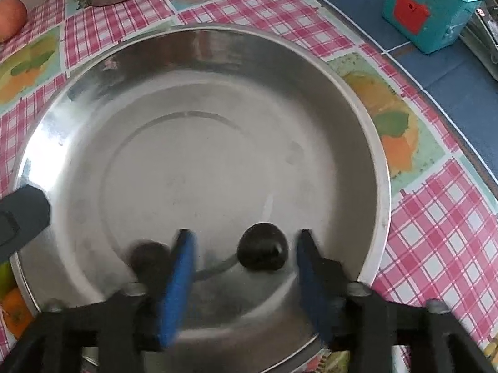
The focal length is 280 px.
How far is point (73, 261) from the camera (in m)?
0.15
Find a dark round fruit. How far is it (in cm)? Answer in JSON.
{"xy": [262, 250], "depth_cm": 13.5}
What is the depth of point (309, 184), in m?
0.16
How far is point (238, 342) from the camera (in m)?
0.12
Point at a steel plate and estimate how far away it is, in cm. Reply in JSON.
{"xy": [214, 131], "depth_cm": 18.3}
